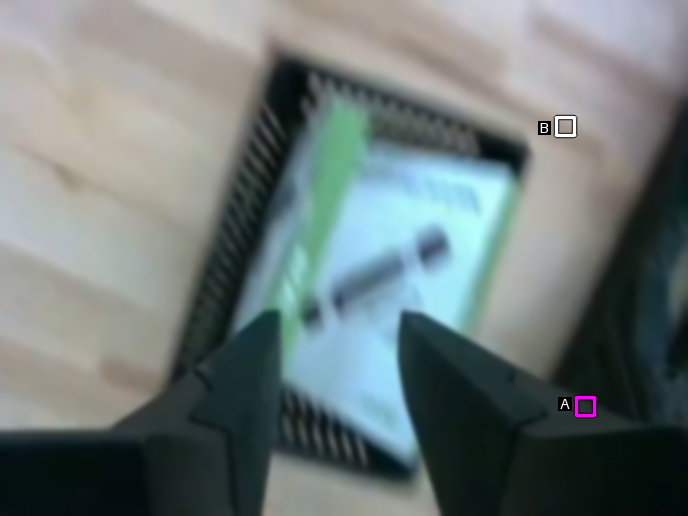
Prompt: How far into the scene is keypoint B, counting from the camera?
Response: 25.6cm

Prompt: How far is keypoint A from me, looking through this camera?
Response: 6.8cm

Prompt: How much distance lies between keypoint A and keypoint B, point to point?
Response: 22.4cm

